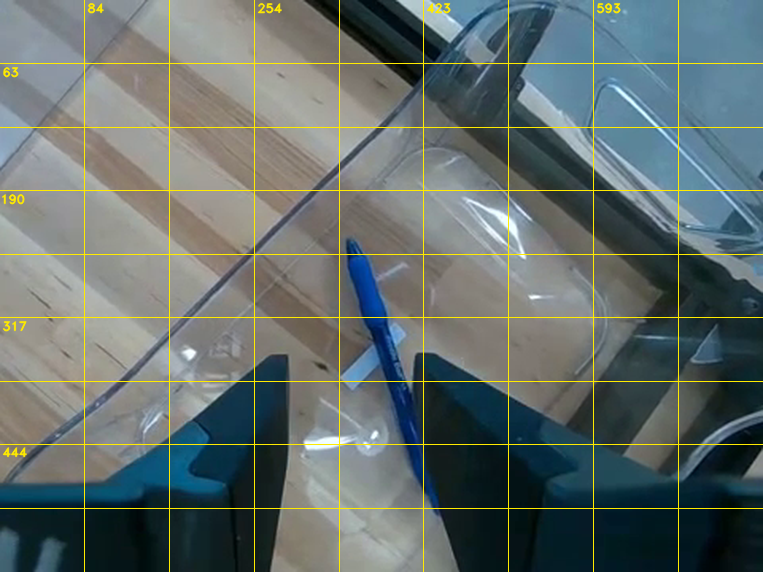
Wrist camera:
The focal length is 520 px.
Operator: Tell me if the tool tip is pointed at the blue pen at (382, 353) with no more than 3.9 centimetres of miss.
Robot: No
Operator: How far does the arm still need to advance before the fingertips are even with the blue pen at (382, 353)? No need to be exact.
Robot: 13 centimetres
